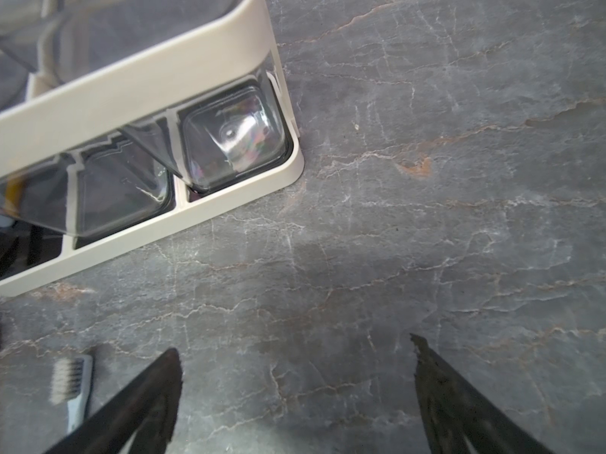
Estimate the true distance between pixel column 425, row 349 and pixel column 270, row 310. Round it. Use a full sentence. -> The distance of pixel column 425, row 349 from pixel column 270, row 310 is about 0.08 m.
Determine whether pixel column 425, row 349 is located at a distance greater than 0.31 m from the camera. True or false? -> false
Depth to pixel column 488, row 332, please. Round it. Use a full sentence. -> The z-distance from the camera to pixel column 488, row 332 is 0.13 m.
